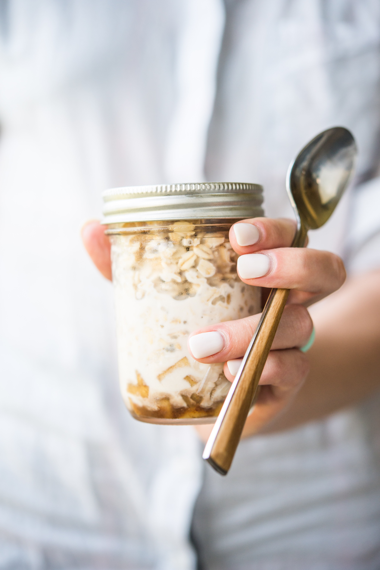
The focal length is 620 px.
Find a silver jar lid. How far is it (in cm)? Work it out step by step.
Location: (182, 202)
Endpoints: (104, 206), (262, 199)
Apparent size = sqrt((262 - 104)^2 + (206 - 199)^2) = 158 px
Physical size: about 7.0 cm
Distance from the camera = focal length * physical size / apparent size = 620 * 7.0 / 158 = 27.5 cm
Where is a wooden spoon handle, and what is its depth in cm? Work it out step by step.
Location: (244, 388)
Endpoints: (215, 468), (281, 289)
Apparent size = sqrt((281 - 215)^2 + (468 - 289)^2) = 191 px
Physical size: about 7.8 cm
Distance from the camera = focal length * physical size / apparent size = 620 * 7.8 / 191 = 25.3 cm
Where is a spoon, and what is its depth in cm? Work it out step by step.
Location: (310, 212)
Endpoints: (217, 468), (339, 126)
Apparent size = sqrt((339 - 217)^2 + (468 - 126)^2) = 363 px
Physical size: about 18.4 cm
Distance from the camera = focal length * physical size / apparent size = 620 * 18.4 / 363 = 31.4 cm
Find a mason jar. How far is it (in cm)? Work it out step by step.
Location: (176, 292)
Endpoints: (166, 422), (183, 184)
Apparent size = sqrt((183 - 166)^2 + (422 - 184)^2) = 239 px
Physical size: about 10.7 cm
Distance from the camera = focal length * physical size / apparent size = 620 * 10.7 / 239 = 27.8 cm
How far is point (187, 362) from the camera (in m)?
0.281
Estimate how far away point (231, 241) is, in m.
0.275
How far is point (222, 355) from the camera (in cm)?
27.6
